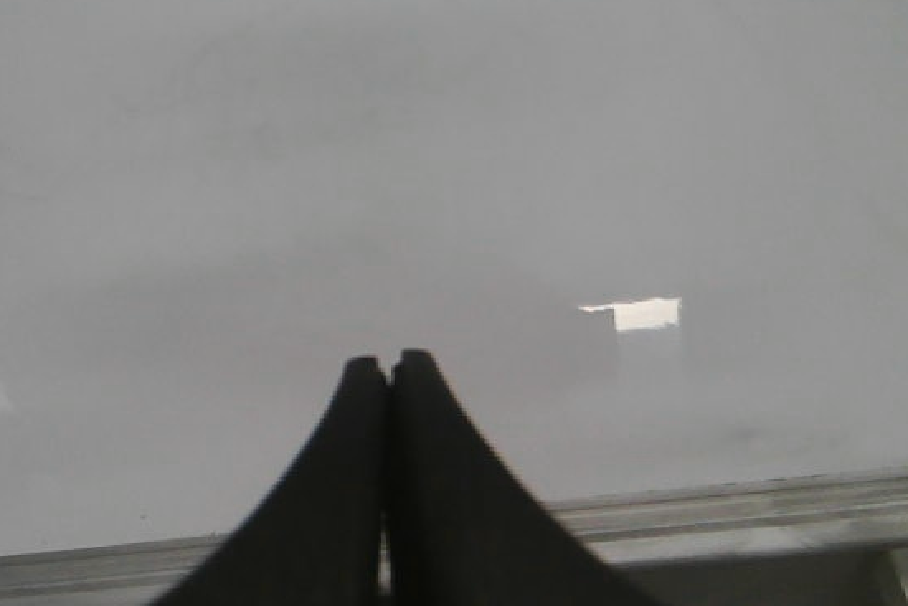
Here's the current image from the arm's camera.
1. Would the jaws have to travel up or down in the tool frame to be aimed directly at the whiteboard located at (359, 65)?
The gripper should go up.
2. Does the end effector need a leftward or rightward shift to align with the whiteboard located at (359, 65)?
Left.
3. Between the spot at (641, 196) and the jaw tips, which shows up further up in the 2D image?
In the 2D image, the spot at (641, 196) appears further up.
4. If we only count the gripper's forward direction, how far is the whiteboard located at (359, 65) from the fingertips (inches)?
Something like 5.5in.
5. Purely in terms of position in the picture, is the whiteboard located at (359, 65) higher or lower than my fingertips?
The whiteboard located at (359, 65) is higher in the picture.
